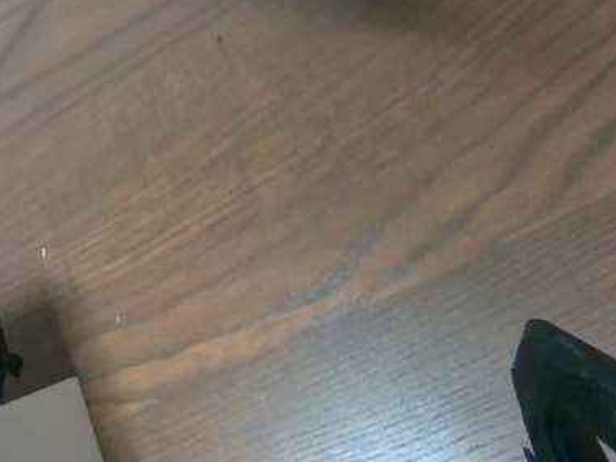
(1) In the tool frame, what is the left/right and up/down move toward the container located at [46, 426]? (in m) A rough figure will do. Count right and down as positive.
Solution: [-0.12, 0.19]
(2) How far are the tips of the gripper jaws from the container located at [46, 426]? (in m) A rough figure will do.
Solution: 0.26
